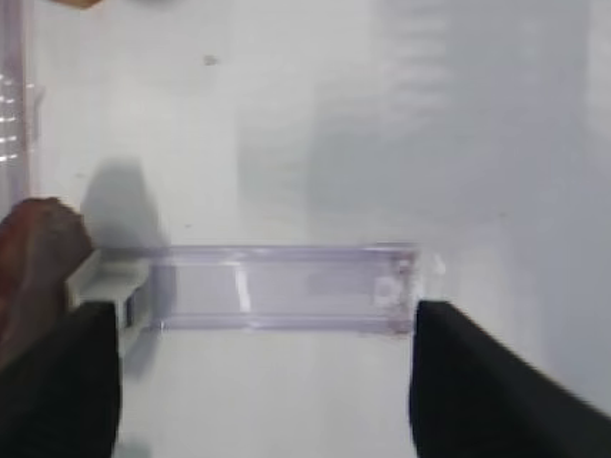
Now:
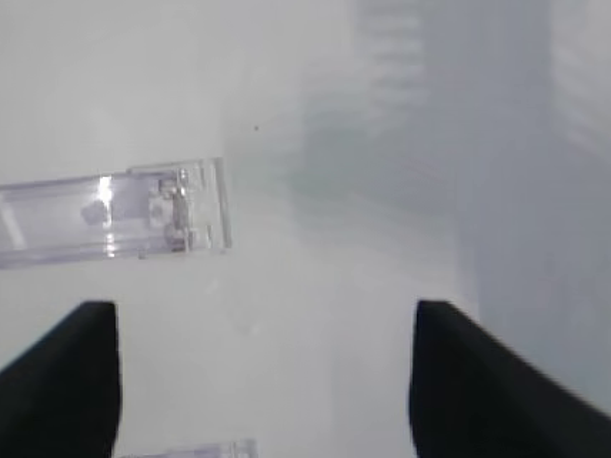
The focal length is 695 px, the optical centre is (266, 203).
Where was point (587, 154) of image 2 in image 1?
out of view
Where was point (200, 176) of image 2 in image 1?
[438, 259]
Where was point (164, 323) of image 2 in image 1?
[375, 404]
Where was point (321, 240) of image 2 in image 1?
[555, 339]
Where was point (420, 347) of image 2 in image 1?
on the gripper
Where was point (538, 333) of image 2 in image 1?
out of view
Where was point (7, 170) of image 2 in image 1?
[239, 231]
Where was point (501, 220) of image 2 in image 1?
out of view
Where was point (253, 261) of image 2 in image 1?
hidden
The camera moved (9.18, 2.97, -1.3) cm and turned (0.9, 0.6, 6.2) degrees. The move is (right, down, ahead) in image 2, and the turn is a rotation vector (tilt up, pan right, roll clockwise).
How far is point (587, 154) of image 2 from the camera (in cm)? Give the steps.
Match in image 1: out of view, so can't triangulate
Depth by eye: about 27.8 cm
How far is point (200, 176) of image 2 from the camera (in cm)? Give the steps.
Match in image 1: (438, 259)
Lens distortion: small
Without the rotation = (438, 259) rotated by (-0.9, -0.6, -6.2) degrees = (436, 251)
Parallax in x = 436 - 200 = 236 px
Pixels from centre = 436 - 266 = 170 px
Depth = (focal length * move right - pixels from centre * move ahead) / parallax = (695 * 9.18 - 170 * (-1.3)) / 236 = (6380.1 - (-221)) / 236 = 6601.1 / 236 = 28.0 cm
